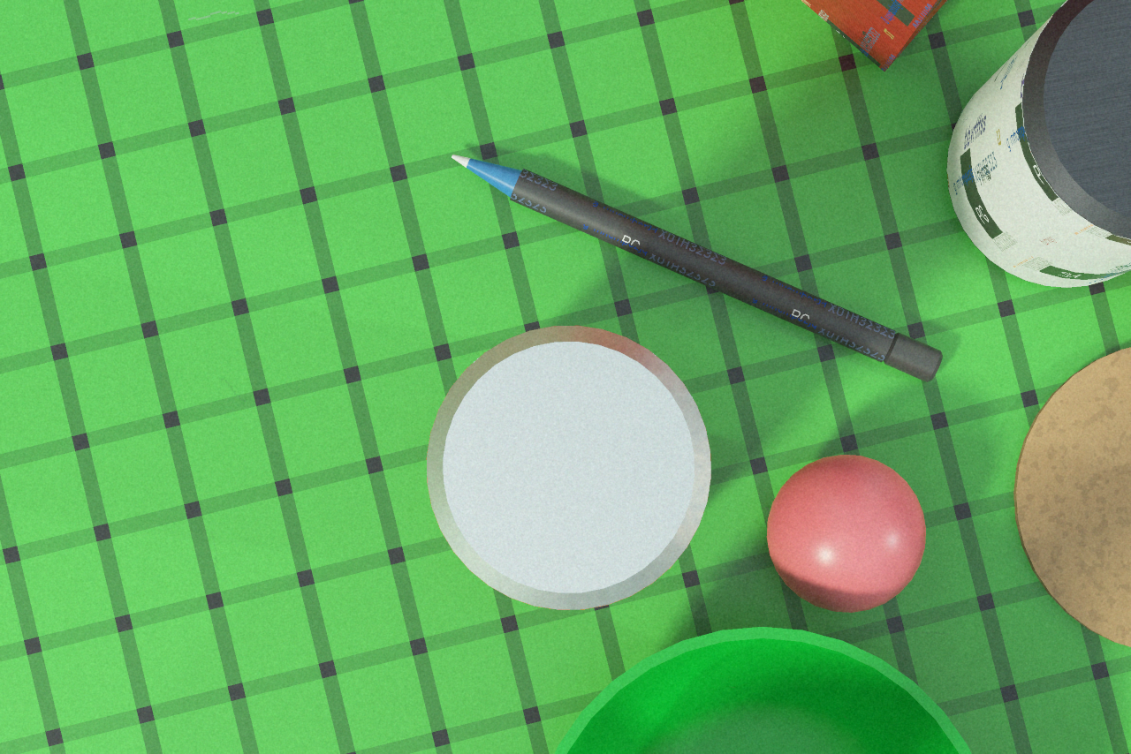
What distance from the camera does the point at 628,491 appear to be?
21.90 inches

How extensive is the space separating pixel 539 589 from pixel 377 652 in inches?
5.21

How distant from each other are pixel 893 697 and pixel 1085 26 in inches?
7.36

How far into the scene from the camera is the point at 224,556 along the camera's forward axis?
0.677m

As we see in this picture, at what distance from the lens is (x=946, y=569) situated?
2.221ft

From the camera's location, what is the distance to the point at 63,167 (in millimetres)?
683

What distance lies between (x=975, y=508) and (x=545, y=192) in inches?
5.88

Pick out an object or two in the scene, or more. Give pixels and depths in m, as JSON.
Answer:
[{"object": "pen", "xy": [710, 268], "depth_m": 0.672}, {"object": "ball", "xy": [846, 533], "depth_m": 0.635}]

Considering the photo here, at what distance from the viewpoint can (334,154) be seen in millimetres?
683

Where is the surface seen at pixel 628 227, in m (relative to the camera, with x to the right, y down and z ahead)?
(0.018, -0.042, 0.672)

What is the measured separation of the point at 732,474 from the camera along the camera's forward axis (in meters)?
0.678

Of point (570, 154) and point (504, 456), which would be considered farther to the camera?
point (570, 154)

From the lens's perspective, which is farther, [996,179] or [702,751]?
[702,751]

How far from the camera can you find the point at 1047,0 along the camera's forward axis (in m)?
0.685

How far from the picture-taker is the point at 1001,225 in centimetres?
63.3

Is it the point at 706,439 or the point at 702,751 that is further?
the point at 702,751

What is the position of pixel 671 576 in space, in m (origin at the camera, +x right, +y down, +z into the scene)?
(0.030, 0.056, 0.677)

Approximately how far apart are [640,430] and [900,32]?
0.147m
